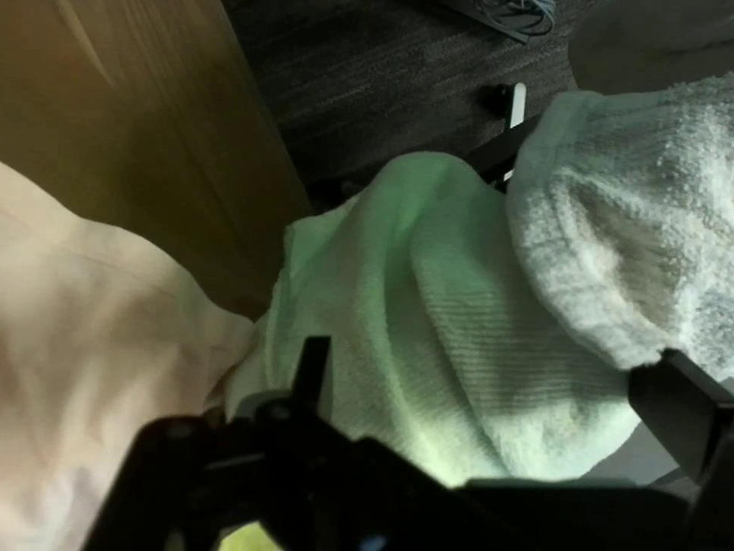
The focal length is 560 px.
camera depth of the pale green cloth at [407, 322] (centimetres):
18.1
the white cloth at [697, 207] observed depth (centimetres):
16.9
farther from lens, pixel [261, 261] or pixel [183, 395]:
pixel [261, 261]
